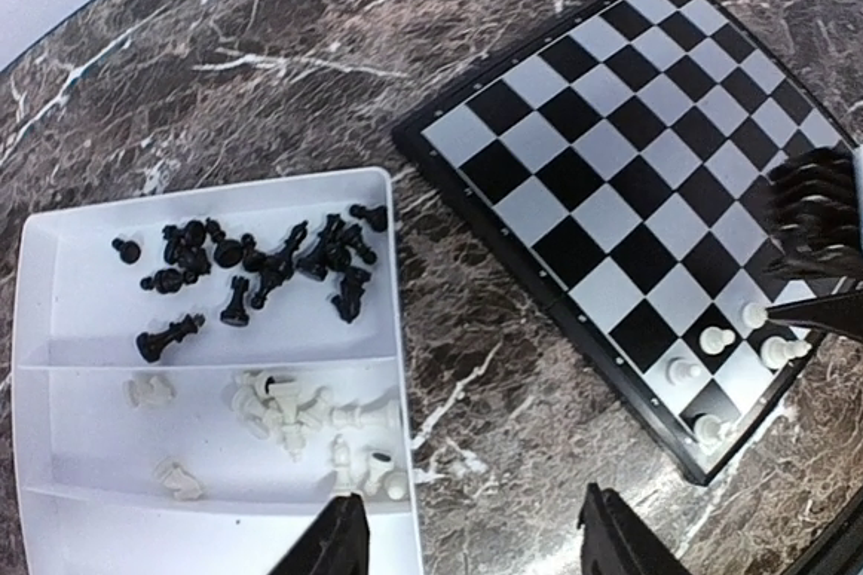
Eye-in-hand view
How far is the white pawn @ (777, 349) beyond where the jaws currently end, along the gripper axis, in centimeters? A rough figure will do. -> 15 cm along the approach axis.
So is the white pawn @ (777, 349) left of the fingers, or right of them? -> Looks like right.
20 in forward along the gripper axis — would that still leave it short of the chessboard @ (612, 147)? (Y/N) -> N
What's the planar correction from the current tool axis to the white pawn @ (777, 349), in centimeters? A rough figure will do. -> You'd move 19 cm right and 8 cm down.
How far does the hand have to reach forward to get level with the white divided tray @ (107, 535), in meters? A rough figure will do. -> Roughly 0.08 m ahead of the tips.
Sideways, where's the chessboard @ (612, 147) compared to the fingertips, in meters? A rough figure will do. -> 0.09 m right.
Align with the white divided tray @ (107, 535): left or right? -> That's left.
